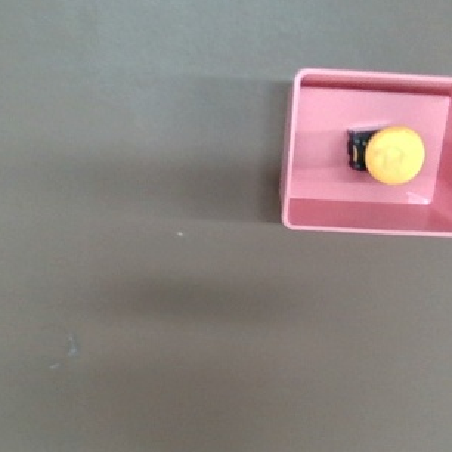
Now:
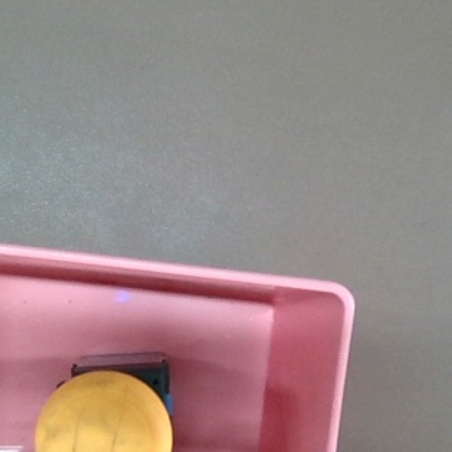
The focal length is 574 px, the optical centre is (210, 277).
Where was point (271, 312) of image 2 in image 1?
[448, 100]
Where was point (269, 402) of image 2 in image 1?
[445, 149]
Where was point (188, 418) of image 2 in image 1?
hidden
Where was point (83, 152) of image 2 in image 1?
[348, 13]
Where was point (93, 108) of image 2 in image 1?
out of view
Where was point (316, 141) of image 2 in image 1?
out of view
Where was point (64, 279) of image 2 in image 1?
[339, 87]
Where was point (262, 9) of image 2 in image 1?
out of view
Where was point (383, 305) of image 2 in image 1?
out of view
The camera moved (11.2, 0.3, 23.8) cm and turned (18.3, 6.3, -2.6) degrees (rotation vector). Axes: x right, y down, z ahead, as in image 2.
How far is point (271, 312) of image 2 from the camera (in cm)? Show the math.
Match in image 1: (448, 100)
Lens distortion: small
With the camera's turn undone = (448, 100) rotated by (-18.3, -6.3, 2.6) degrees = (372, 300)
Parallax in x = 372 - 271 = 101 px
Pixels from centre = 372 - 210 = 162 px
Depth = (focal length · move right - pixels from centre · move ahead) / parallax = (574 · 11.2 - 162 · 23.8) / 101 = (6428.8 - 3855.6) / 101 = 2573.2 / 101 = 25.5 cm
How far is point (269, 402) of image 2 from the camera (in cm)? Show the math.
Match in image 1: (445, 149)
Lens distortion: small
With the camera's turn undone = (445, 149) rotated by (-18.3, -6.3, 2.6) degrees = (372, 345)
Parallax in x = 372 - 269 = 103 px
Pixels from centre = 372 - 210 = 162 px
Depth = (focal length · move right - pixels from centre · move ahead) / parallax = (574 · 11.2 - 162 · 23.8) / 103 = (6428.8 - 3855.6) / 103 = 2573.2 / 103 = 25.0 cm
